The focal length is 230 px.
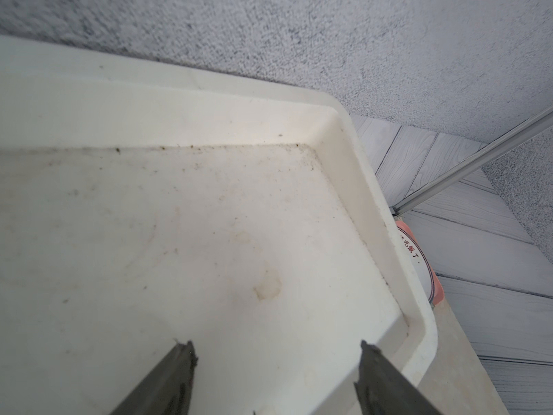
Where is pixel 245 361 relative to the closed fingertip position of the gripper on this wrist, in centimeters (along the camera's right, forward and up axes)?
(-1.0, 1.5, -1.5)

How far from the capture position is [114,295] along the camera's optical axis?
0.094 metres

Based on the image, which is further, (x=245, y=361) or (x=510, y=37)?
(x=510, y=37)

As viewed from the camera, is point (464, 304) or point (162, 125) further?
point (464, 304)

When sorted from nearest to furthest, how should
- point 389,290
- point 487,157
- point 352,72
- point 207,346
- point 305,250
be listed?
1. point 207,346
2. point 305,250
3. point 389,290
4. point 352,72
5. point 487,157

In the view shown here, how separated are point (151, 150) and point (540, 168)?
0.756 m

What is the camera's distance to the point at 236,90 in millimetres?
142

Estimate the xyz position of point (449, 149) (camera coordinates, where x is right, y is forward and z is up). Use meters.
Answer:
(0.362, 0.512, 0.112)

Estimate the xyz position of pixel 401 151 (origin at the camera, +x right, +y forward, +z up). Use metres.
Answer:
(0.220, 0.428, 0.092)

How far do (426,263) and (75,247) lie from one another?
0.692 metres

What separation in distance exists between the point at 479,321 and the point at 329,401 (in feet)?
2.368

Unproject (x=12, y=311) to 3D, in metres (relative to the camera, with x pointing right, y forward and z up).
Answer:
(-0.095, 0.077, -0.035)

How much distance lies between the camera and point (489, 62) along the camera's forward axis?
30.8cm

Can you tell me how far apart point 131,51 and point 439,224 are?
2.507ft

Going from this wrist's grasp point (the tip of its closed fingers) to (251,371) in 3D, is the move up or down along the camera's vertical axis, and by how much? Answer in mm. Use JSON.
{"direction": "down", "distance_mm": 20}

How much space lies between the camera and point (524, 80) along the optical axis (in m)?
0.379

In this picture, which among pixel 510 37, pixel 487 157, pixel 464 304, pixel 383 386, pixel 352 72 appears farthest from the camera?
pixel 464 304

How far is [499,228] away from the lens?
0.581m

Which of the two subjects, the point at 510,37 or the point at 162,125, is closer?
the point at 162,125

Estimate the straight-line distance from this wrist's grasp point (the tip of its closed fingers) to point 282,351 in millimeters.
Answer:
32

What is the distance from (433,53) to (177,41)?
0.257 metres

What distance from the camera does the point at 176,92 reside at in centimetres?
11.9

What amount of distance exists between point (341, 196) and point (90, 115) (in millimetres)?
171

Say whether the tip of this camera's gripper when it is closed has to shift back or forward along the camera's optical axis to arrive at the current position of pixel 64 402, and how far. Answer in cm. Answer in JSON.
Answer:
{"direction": "back", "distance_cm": 1.9}

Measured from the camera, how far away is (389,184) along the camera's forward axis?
54.8 cm

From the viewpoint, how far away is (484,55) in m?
0.293

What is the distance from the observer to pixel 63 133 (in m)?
0.104
